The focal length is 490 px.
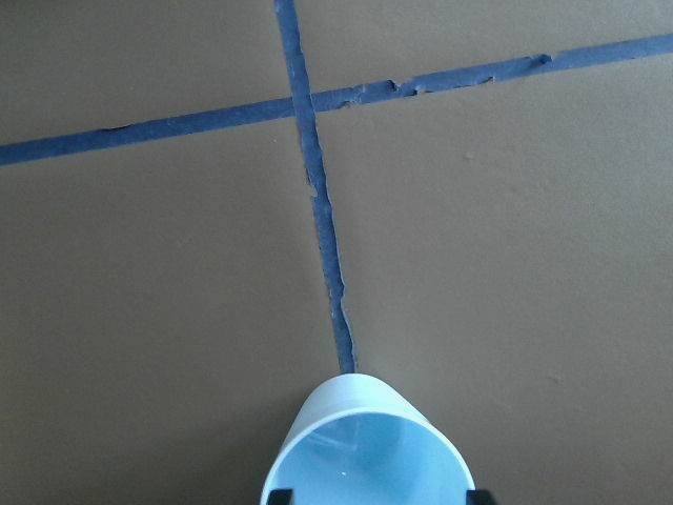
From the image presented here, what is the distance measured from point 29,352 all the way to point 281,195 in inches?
5.99

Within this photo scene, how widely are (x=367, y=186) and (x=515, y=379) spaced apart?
12.8cm

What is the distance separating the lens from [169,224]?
0.249m

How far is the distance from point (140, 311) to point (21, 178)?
0.295 ft

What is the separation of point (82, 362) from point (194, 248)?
8.2 centimetres

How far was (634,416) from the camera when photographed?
10.25 inches

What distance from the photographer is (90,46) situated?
0.803ft

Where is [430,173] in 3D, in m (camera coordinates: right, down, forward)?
(0.048, -0.040, 0.253)

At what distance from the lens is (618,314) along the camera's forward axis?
258 mm

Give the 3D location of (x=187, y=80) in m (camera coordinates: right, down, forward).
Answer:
(-0.076, -0.087, 0.247)

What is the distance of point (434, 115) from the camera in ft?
0.826

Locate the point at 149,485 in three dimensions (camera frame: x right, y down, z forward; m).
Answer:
(-0.098, 0.122, 0.253)

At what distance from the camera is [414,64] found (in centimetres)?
25.1

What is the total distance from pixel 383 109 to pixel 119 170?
5.44 inches

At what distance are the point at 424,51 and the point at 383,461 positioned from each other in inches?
8.35

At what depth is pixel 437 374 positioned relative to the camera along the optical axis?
25.6 cm

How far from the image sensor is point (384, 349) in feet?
0.835

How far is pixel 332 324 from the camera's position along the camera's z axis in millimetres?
253
